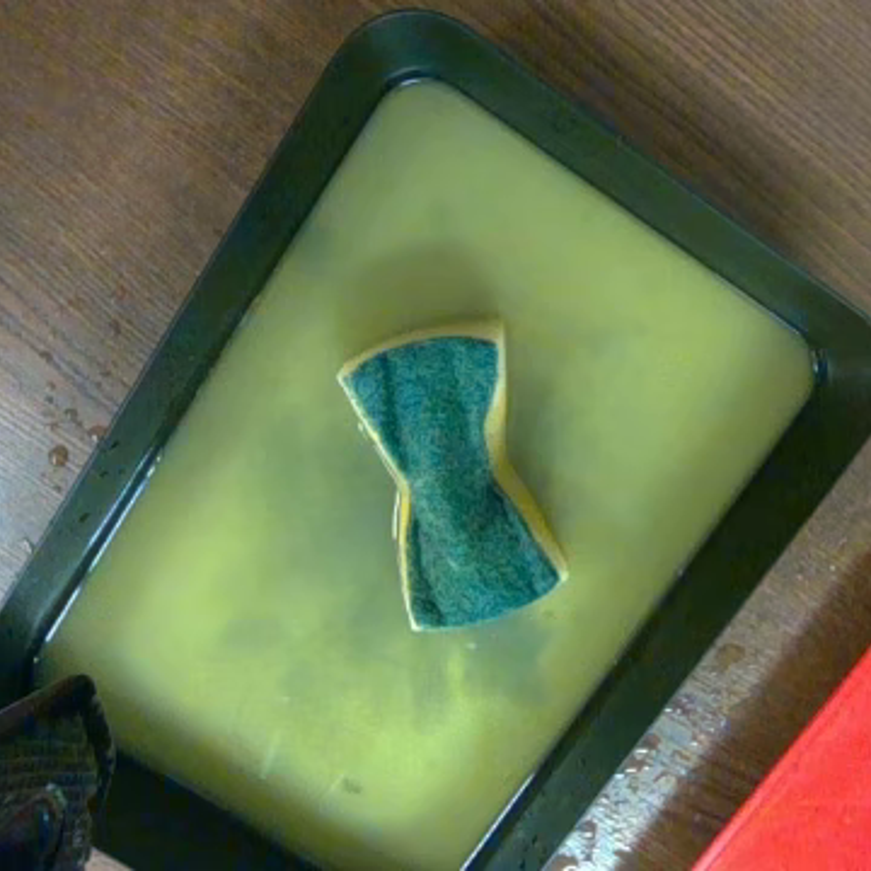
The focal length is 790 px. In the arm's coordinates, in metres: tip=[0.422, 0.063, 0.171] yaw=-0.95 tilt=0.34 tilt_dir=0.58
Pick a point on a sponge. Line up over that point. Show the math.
Sponge: at (480, 557)
Spot straight below the gripper: (491, 487)
Error right in the picture ~ -0.003 m
Error up in the picture ~ -0.022 m
Picture right, in the arm's axes = (cos(yaw), sin(yaw)) = (cos(-0.95), sin(-0.95)) = (0.582, -0.813)
Picture up, in the arm's axes = (-sin(yaw), cos(yaw)) = (0.813, 0.582)
Move = error right * picture right + error up * picture up = -0.003 * (0.582, -0.813) + (-0.022) * (0.813, 0.582) = (-0.020, -0.010) m
New position = tip + move = (0.422, 0.063) + (-0.020, -0.010) = (0.402, 0.053) m
Length of the move = sqrt((-0.020)**2 + (-0.010)**2) = 0.022 m
Lined up before moving (within 0.02 m)? 0.022 >= 0.02, so no
